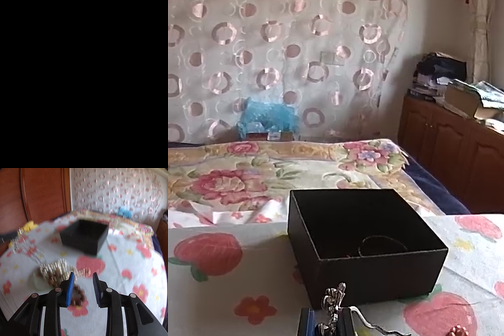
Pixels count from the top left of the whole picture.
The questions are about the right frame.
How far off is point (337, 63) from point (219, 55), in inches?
30.1 in
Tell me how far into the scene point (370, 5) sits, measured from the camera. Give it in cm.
204.2 cm
